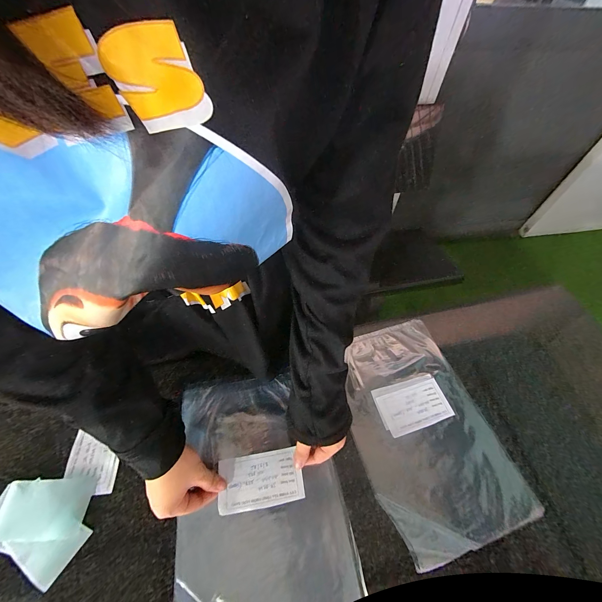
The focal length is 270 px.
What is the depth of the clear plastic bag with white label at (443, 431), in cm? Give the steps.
Endpoints: (363, 334), (484, 546)
Actual span ≈ 36.1 cm
Span in pixels = √((484 - 363)² + (546 - 334)²) = 244 px
Distance = focal length · actual span / span in pixels = 270 · 36.1 / 244 = 39.9 cm
